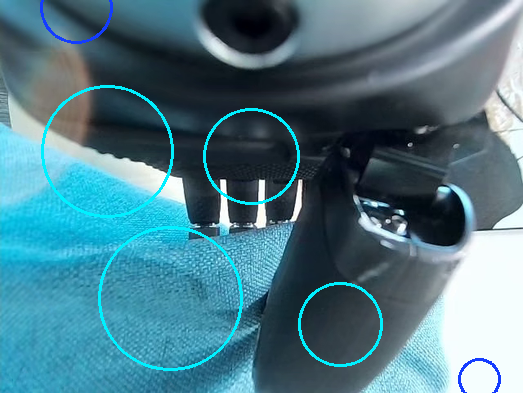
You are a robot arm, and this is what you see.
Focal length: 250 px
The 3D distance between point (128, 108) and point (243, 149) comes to 3 cm.
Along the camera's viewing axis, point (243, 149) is 7 cm out.
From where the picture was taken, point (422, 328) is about 12 cm away.
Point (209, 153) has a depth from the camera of 7 cm.
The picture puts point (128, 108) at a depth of 6 cm.
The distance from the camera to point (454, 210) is 7 cm.
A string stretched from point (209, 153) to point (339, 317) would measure 6 cm.
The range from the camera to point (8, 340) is 9 cm.
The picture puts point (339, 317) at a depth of 7 cm.
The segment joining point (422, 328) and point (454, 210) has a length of 9 cm.
